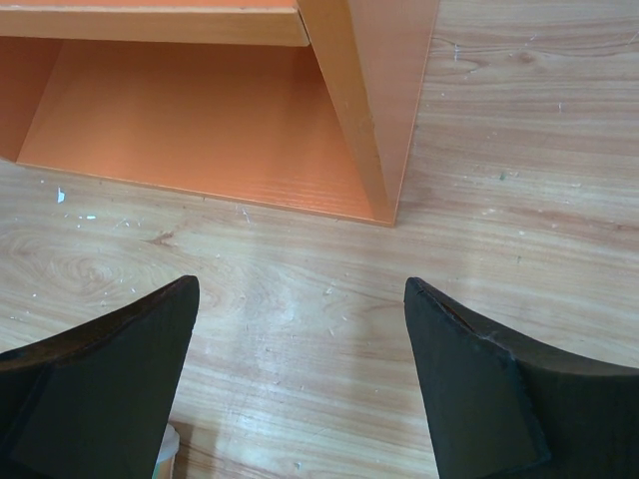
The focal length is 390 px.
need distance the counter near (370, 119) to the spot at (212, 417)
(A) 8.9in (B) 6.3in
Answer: (A) 8.9in
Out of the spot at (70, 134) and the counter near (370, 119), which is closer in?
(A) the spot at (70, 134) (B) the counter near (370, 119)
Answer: (B) the counter near (370, 119)
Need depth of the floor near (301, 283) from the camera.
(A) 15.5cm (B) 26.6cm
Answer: (B) 26.6cm
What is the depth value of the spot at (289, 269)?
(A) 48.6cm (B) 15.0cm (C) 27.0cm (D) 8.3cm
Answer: (C) 27.0cm
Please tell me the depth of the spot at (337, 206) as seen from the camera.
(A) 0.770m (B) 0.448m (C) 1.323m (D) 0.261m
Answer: (D) 0.261m
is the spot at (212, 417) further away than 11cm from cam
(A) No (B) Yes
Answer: (B) Yes
